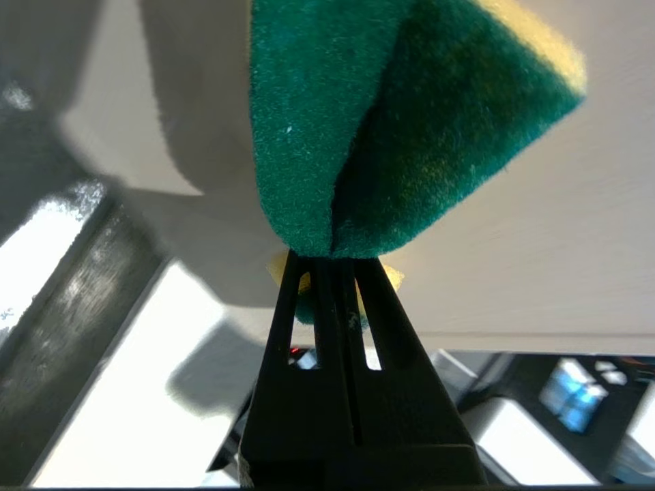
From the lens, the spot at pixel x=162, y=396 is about 286 mm away.
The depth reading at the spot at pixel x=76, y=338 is 400 mm.
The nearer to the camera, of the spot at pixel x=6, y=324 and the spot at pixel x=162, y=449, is the spot at pixel x=162, y=449.
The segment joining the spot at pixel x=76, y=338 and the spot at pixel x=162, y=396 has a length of 172 mm.
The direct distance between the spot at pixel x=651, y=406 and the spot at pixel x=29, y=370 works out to 630 mm.
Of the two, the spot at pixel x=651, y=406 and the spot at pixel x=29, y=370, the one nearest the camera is the spot at pixel x=29, y=370.
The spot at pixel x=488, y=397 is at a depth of 424 mm.
